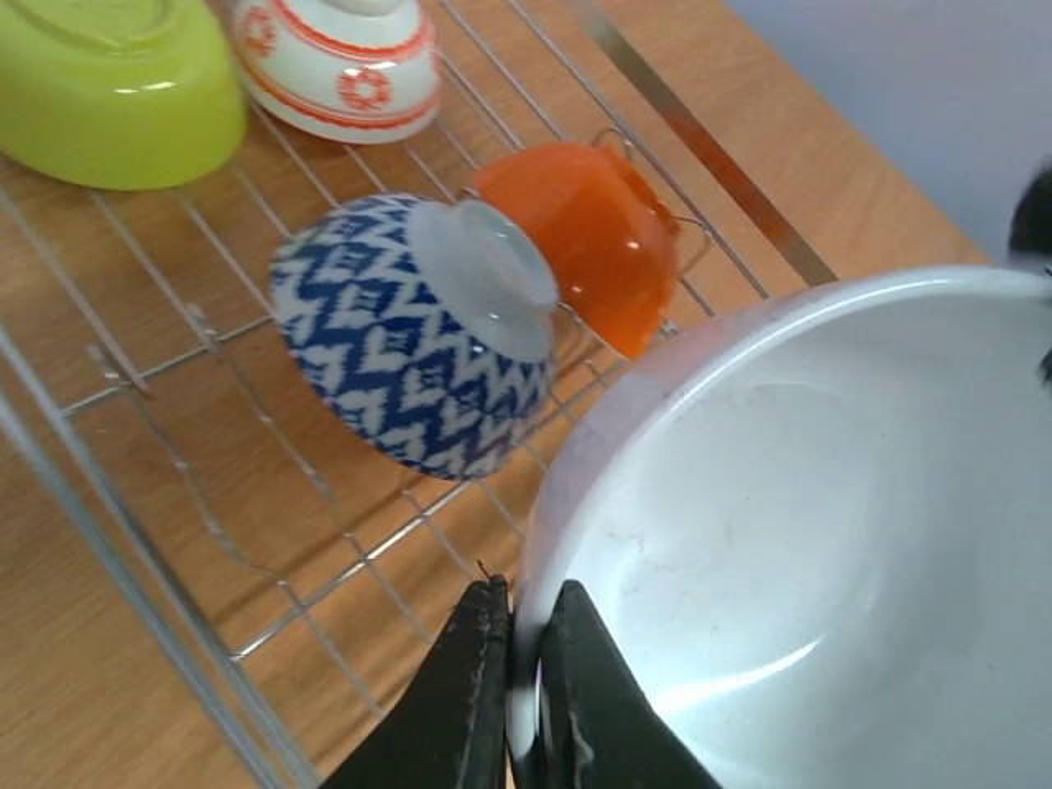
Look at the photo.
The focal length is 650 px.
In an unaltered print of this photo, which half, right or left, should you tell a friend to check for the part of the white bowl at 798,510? right
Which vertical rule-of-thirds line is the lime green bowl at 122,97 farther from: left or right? right
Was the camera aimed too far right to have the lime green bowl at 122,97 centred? yes
